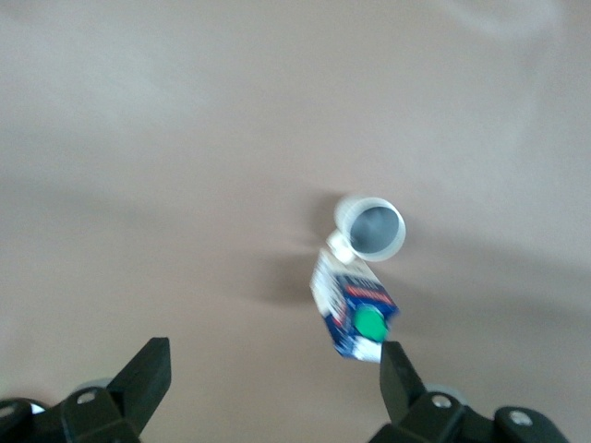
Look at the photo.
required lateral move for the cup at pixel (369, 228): right
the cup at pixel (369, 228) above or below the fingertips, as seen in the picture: above
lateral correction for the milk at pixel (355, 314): right
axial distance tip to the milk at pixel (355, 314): 23.8 cm
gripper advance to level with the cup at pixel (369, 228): 42.7 cm
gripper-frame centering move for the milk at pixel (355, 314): 7.5 cm right, 6.0 cm down
